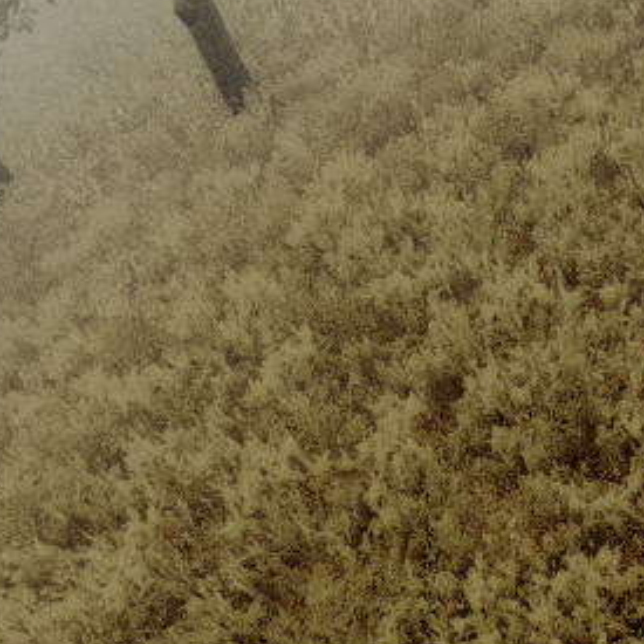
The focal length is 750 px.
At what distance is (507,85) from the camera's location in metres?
6.81

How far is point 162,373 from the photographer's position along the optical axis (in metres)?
5.39

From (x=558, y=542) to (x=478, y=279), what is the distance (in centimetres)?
226

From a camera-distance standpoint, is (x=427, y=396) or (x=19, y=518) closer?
(x=427, y=396)

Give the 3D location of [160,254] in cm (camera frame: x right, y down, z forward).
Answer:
(-144, -54, 717)

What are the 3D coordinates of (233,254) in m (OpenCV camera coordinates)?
(-0.77, -0.54, 7.00)

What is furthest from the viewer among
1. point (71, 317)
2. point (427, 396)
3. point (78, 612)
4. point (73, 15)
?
point (73, 15)

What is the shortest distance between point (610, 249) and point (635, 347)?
0.94 m

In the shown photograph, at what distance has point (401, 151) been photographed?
7.02 metres

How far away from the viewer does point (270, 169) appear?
7706 millimetres

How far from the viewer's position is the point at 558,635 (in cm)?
283

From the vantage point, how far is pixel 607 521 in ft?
10.4

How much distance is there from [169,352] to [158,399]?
757mm

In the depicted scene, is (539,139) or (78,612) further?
(539,139)

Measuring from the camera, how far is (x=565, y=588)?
2854 mm

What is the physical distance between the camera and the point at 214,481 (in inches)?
183

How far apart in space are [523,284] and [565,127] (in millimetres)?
1600

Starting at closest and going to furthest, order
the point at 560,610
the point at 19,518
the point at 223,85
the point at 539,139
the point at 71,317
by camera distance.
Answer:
the point at 560,610 < the point at 19,518 < the point at 539,139 < the point at 71,317 < the point at 223,85

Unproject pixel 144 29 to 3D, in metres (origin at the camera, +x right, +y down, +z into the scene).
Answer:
(-3.06, -4.95, 14.78)

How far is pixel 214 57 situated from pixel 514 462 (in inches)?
257

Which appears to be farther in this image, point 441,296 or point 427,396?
point 441,296

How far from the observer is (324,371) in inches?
216

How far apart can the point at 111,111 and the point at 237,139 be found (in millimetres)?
3618
